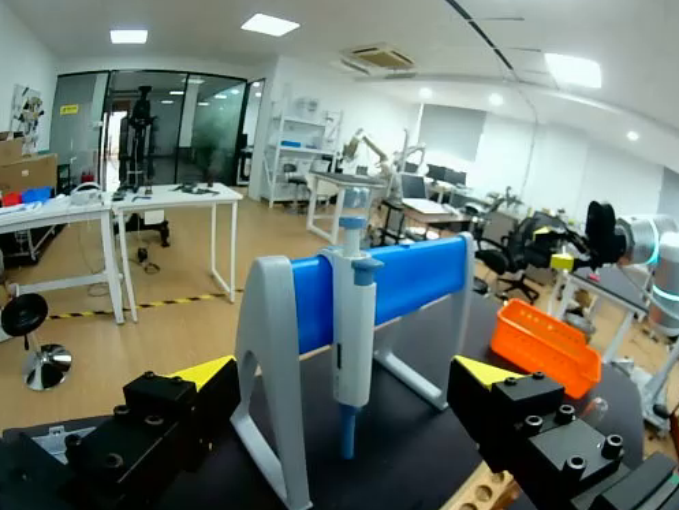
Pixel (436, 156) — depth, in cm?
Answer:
575.4 cm
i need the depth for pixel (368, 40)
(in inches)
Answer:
115.9 in
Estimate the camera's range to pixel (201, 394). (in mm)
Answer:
81 mm
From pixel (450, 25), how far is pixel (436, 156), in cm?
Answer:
384.6 cm
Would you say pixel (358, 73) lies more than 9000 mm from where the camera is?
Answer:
no
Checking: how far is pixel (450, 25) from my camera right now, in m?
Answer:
2.042 m
